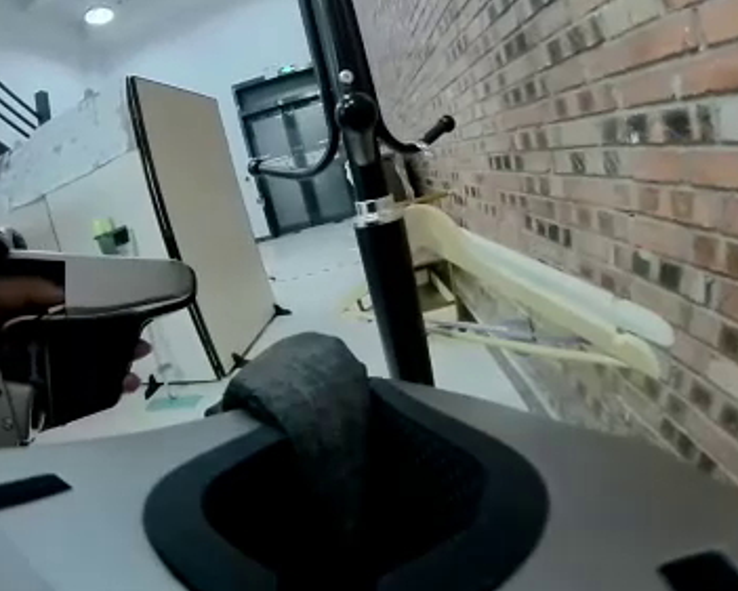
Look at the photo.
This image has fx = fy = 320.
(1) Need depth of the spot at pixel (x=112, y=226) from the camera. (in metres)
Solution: 1.36 m.
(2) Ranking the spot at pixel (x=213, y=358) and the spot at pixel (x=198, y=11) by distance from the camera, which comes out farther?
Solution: The spot at pixel (x=198, y=11).
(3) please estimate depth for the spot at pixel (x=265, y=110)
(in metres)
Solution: 4.28 m.
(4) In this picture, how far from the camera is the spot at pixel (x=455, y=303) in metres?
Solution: 1.68 m.
